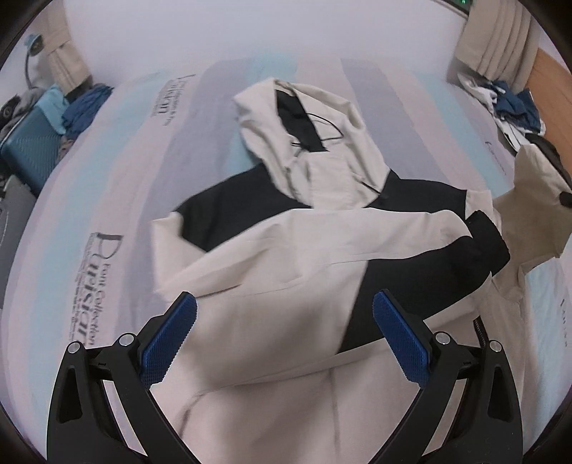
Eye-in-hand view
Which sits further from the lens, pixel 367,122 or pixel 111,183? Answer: pixel 367,122
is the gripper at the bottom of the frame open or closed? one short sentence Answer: It's open.
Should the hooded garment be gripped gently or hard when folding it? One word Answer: Gently
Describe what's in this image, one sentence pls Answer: A light and black hooded garment is spread out on a pastel striped sheet, with blue-padded black gripper fingers in the foreground and piles of cloth in the background.
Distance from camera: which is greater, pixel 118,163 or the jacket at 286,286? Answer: pixel 118,163
